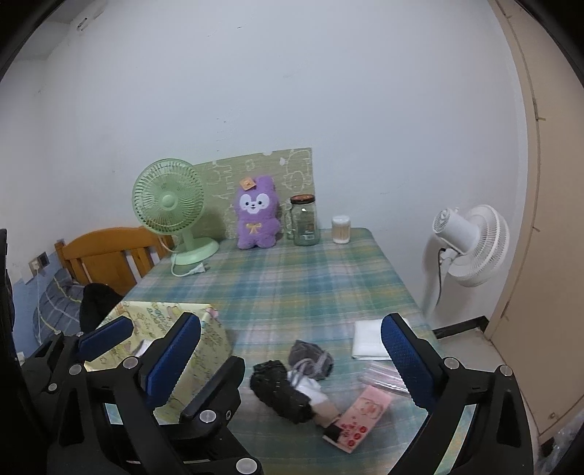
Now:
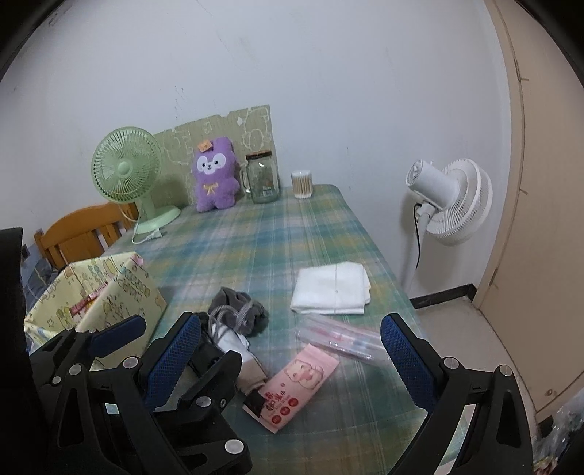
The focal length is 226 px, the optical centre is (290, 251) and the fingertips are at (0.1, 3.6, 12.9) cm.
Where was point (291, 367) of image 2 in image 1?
[358, 404]
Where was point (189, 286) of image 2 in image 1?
[250, 331]
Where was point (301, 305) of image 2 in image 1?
[361, 353]
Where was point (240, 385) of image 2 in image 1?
[320, 421]
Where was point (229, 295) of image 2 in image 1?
[308, 349]
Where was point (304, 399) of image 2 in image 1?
[371, 426]
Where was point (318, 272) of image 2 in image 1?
[372, 325]
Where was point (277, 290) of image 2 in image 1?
[336, 339]
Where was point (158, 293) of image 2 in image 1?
[226, 340]
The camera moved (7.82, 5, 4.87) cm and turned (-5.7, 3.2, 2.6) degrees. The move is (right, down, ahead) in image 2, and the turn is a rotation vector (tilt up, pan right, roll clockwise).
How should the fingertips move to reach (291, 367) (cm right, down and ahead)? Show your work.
In image 1: (358, 404)
Lens distortion: too large to triangulate
Estimated depth: about 19.3 cm
Right of the camera: about 0.1 cm
Down from the camera: about 10.9 cm
From the fingertips = (right, down, depth) - fingertips = (0.1, 10.9, 19.3) - (0.1, 3.6, 12.9) = (0.0, 7.3, 6.4) cm
Would the fingertips close on that exact spot? no
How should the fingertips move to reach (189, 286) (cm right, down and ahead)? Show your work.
In image 1: (250, 331)
Lens distortion: too large to triangulate
Estimated depth: about 33.8 cm
Right of the camera: about -16.4 cm
Down from the camera: about 5.6 cm
From the fingertips = (right, down, depth) - fingertips = (-16.4, 5.6, 33.8) - (0.1, 3.6, 12.9) = (-16.5, 2.0, 20.9) cm
Would the fingertips close on that exact spot? no
